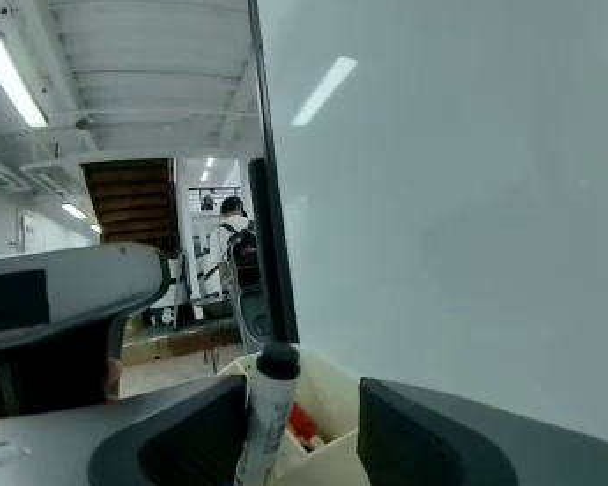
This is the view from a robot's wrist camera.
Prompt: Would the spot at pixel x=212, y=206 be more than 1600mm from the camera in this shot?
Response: yes

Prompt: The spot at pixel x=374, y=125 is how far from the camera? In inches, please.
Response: 4.3in

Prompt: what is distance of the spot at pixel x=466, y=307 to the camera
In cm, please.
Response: 8.1cm

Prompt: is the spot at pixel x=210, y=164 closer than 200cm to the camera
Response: no

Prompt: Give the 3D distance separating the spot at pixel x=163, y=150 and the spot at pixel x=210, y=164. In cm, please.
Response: 64.8cm

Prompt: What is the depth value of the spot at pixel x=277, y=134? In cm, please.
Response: 20.0cm

